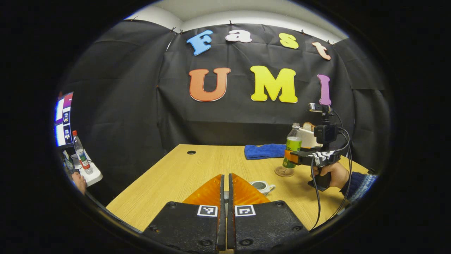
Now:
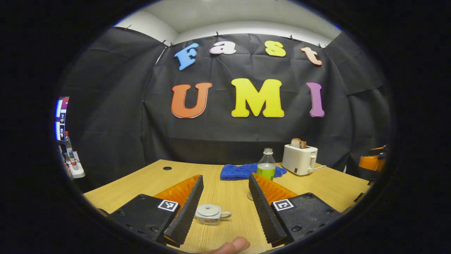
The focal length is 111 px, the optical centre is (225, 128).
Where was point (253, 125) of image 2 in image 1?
[271, 109]
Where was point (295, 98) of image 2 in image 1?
[307, 87]
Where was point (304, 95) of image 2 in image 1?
[315, 85]
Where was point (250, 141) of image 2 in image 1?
[268, 123]
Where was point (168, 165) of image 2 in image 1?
[191, 149]
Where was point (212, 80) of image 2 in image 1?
[230, 65]
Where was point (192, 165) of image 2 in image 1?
[214, 147]
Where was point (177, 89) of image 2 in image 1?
[194, 74]
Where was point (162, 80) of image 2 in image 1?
[176, 65]
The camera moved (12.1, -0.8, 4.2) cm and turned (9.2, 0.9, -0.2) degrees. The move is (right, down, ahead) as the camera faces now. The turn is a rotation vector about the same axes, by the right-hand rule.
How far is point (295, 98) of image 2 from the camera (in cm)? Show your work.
In image 1: (307, 87)
Lens distortion: too large to triangulate
Depth ≈ 62.5 cm
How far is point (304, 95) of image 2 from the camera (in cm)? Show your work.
In image 1: (315, 85)
Lens distortion: too large to triangulate
Depth ≈ 61.2 cm
